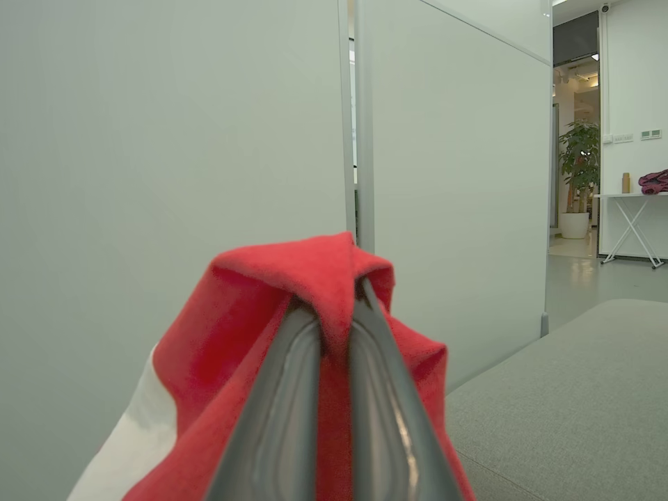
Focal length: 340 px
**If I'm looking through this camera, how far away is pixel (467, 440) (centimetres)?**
Around 53.0 centimetres

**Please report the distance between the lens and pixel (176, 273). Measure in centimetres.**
Around 54.8 centimetres

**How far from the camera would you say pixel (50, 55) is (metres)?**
Around 0.406 metres

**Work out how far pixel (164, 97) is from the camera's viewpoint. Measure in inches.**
Around 19.6 inches

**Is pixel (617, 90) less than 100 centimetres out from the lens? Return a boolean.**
False

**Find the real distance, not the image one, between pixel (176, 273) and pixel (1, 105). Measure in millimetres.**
Around 313 millimetres

